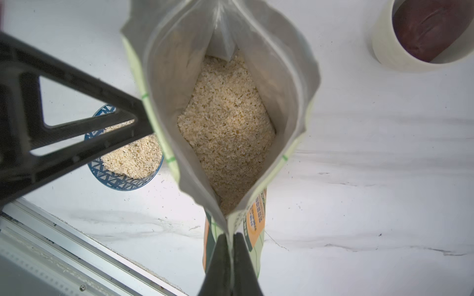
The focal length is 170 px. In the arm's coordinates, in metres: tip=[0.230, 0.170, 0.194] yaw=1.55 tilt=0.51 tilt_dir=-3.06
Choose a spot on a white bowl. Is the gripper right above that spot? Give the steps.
White bowl: pixel (384, 48)
Spot straight below the gripper: (237, 186)
Offset right in the image ≈ 0.204 m
Offset up in the image ≈ 0.187 m
Image right, in the arm's axes = (cos(yaw), sin(yaw)) = (cos(1.55), sin(1.55)) = (0.021, 1.000)
Image up, in the arm's axes = (-sin(yaw), cos(yaw)) = (-1.000, 0.021)
Move = offset right · image right + offset up · image up = 0.204 · (0.021, 1.000) + 0.187 · (-1.000, 0.021) = (-0.183, 0.208) m
New position = tip + move = (0.230, 0.170) + (-0.183, 0.208) = (0.047, 0.378) m
Length of the move = √((-0.183)² + 0.208²) = 0.277 m
Lined up (within 0.02 m)? 0.277 ≥ 0.02, so no
